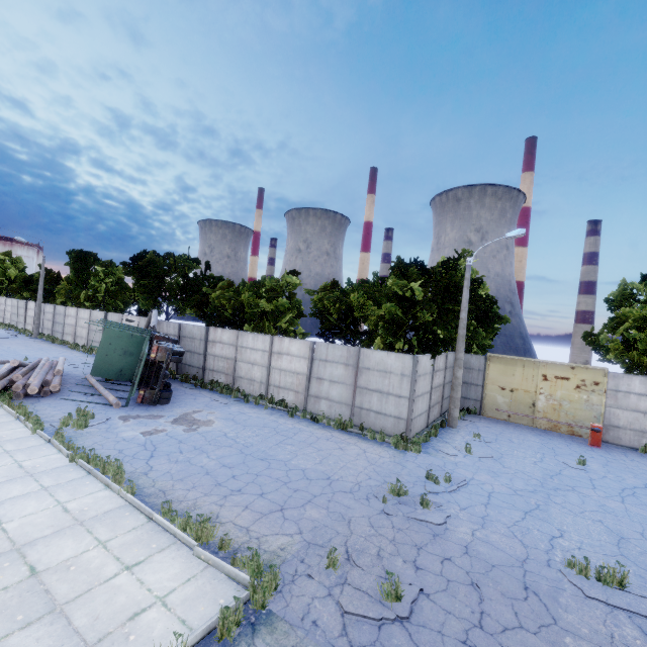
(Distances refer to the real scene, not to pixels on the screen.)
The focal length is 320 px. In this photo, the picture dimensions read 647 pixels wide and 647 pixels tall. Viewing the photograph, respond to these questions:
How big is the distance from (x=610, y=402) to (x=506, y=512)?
12794mm

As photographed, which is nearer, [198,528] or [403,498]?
[198,528]

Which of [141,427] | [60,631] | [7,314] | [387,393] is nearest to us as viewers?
[60,631]

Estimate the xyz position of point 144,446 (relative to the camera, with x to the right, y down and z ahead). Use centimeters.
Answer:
(-603, 413, 1088)

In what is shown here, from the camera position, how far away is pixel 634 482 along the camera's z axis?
12.1m

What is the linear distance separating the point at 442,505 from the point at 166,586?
22.6ft

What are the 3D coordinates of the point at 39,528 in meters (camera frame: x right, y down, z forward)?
(-5.75, 4.15, 6.56)

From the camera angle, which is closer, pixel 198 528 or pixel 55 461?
pixel 198 528

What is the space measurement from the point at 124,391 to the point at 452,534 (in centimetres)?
1663

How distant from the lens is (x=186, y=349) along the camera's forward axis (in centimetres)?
2258

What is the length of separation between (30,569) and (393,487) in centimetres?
796

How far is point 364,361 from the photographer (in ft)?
50.4

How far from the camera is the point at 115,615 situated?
4.90 m

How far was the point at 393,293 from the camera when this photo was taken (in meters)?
17.4

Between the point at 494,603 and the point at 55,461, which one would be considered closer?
the point at 494,603

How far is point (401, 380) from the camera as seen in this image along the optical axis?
1435cm

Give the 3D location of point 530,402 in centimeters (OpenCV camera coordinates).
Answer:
(1210, 465, 1894)

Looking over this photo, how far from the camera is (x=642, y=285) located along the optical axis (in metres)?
26.6

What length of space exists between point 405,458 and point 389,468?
1327mm

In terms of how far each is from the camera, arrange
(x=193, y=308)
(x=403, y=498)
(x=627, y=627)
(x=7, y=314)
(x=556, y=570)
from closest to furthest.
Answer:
1. (x=627, y=627)
2. (x=556, y=570)
3. (x=403, y=498)
4. (x=193, y=308)
5. (x=7, y=314)

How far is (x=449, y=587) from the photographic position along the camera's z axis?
6109 millimetres

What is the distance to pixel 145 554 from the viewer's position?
242 inches

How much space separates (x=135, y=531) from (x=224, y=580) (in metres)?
2.41
